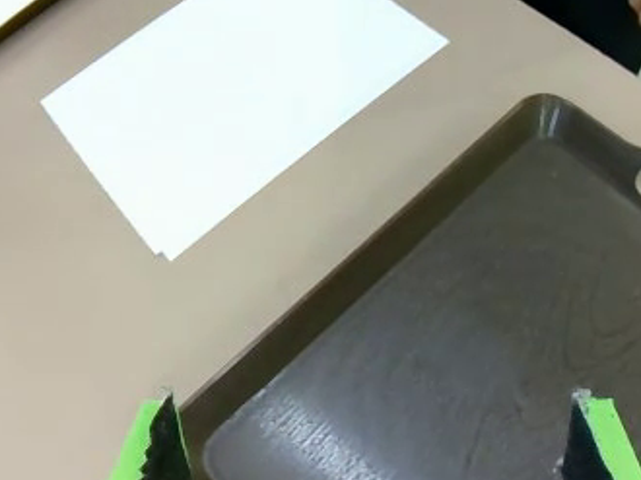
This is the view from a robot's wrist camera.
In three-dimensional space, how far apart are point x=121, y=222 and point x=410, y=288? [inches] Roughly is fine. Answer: Best guess: 9 inches.
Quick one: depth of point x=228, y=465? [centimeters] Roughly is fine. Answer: Roughly 44 centimeters from the viewpoint.
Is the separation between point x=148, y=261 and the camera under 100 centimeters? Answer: yes
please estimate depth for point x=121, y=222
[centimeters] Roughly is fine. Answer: That's 53 centimeters.
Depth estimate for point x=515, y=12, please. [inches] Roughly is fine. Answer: Roughly 23 inches.
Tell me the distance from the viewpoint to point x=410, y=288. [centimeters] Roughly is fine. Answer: Around 47 centimeters.
